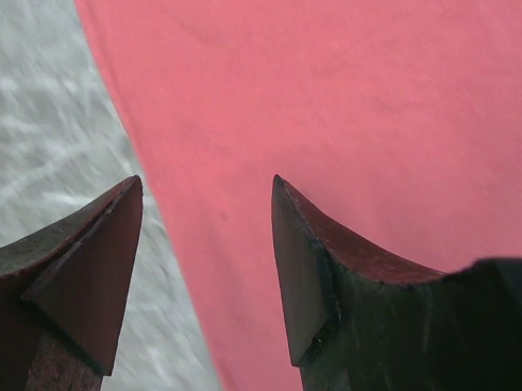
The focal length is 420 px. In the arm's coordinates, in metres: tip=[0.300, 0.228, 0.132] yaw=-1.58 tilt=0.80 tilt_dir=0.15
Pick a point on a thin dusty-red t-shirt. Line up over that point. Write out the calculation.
Thin dusty-red t-shirt: at (340, 37)
Spot straight below the gripper: (244, 148)
Offset right in the image ≈ 0.057 m
Offset up in the image ≈ 0.068 m
Image right, in the arm's axes = (cos(yaw), sin(yaw)) = (cos(-1.58), sin(-1.58)) = (-0.009, -1.000)
Image up, in the arm's axes = (-sin(yaw), cos(yaw)) = (1.000, -0.009)
Move = offset right × image right + offset up × image up = 0.057 × (-0.009, -1.000) + 0.068 × (1.000, -0.009) = (0.067, -0.058) m
New position = tip + move = (0.300, 0.228) + (0.067, -0.058) = (0.367, 0.170) m
Length of the move = √(0.067² + (-0.058)²) = 0.089 m
Lined up before the move (within 0.02 m)? 0.089 ≥ 0.02, so no
